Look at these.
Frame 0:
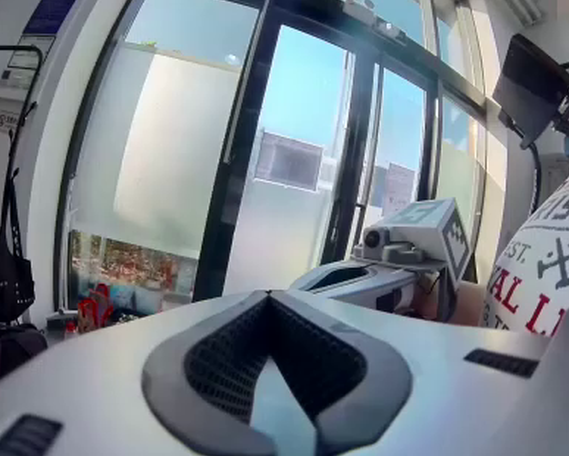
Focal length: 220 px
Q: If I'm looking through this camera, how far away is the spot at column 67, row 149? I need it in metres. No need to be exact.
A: 0.9 meters
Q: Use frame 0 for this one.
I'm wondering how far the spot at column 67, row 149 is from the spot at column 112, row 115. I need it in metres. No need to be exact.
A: 0.4 meters
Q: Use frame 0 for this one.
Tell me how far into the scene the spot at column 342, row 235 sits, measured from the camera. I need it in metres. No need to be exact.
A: 1.5 meters
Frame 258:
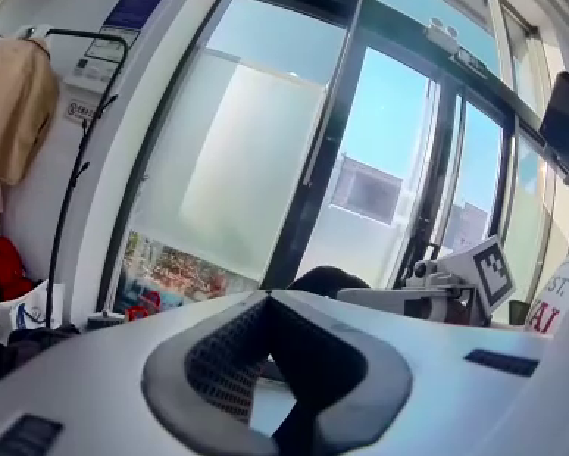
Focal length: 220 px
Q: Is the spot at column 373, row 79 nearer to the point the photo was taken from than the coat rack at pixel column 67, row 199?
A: No
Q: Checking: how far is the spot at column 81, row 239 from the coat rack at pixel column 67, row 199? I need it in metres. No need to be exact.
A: 0.3 meters
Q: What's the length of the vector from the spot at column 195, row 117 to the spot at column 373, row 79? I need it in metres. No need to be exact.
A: 1.2 meters
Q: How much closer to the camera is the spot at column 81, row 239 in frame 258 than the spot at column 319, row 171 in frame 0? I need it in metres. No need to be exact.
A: 0.5 meters
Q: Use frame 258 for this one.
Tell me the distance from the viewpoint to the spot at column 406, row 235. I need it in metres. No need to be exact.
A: 1.4 meters
